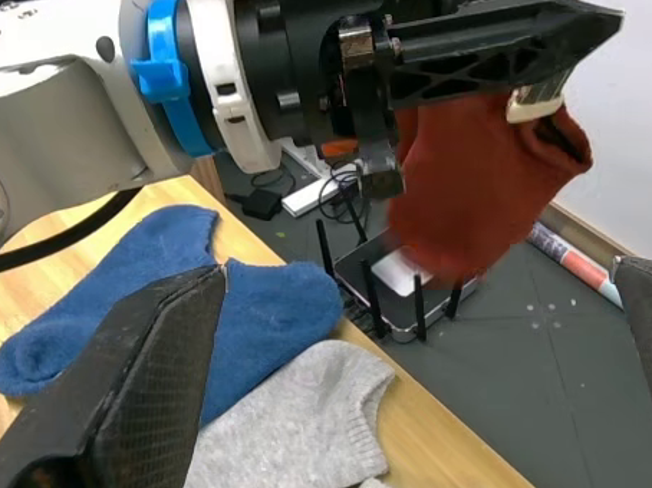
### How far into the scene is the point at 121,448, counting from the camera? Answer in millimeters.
About 66 mm

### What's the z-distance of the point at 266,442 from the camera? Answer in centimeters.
About 30.6 cm

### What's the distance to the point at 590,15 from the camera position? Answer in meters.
About 0.140 m

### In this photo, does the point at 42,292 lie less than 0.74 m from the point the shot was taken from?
Yes

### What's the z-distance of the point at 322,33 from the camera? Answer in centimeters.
About 14.4 cm

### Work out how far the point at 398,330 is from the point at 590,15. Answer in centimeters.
About 90.4 cm

